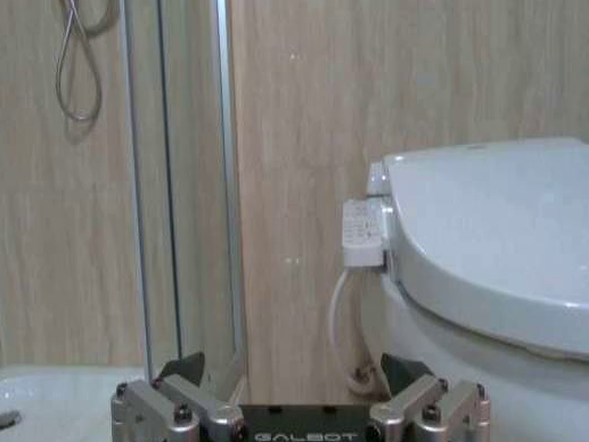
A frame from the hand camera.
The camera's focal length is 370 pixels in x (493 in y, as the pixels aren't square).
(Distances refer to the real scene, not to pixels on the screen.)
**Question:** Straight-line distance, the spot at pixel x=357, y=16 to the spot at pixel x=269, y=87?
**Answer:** 27.2 cm

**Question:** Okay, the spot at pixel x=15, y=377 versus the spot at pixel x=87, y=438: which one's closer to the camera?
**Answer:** the spot at pixel x=87, y=438

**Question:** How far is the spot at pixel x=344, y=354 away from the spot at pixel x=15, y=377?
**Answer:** 103.8 cm

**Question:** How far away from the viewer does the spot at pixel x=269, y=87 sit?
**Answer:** 105.2 cm

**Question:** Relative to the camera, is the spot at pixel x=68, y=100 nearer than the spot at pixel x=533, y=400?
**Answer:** no

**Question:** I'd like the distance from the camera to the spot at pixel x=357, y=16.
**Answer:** 101.7 cm

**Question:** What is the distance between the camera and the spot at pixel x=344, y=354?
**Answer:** 105.9 cm

